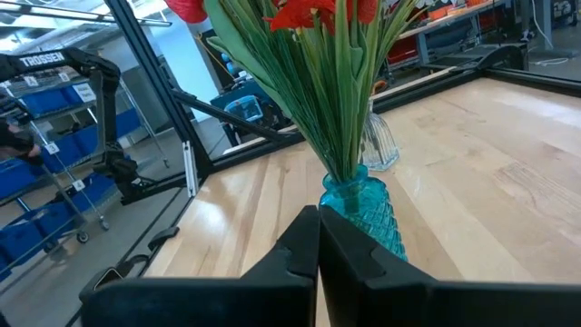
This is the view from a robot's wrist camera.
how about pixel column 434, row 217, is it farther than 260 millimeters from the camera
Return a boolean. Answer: true
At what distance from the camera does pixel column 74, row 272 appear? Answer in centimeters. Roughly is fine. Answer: 266
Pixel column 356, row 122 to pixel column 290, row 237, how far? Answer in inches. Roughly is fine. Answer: 5
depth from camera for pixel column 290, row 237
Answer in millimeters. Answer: 77
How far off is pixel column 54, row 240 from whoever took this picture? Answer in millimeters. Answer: 3088
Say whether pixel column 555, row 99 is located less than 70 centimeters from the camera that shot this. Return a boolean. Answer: true
